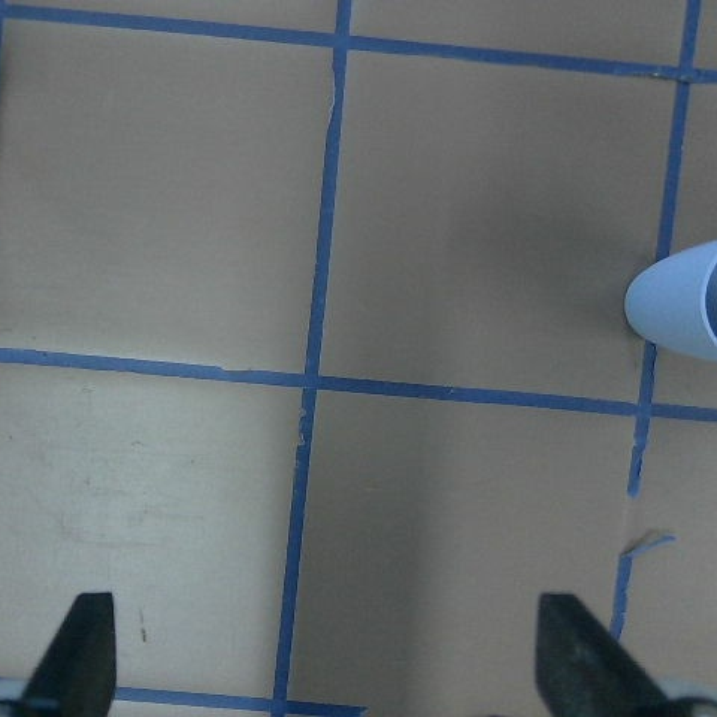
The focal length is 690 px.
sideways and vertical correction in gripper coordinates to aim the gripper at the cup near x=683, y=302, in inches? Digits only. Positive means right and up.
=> [9.1, 2.5]
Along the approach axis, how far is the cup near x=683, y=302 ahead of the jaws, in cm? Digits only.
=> 25.9
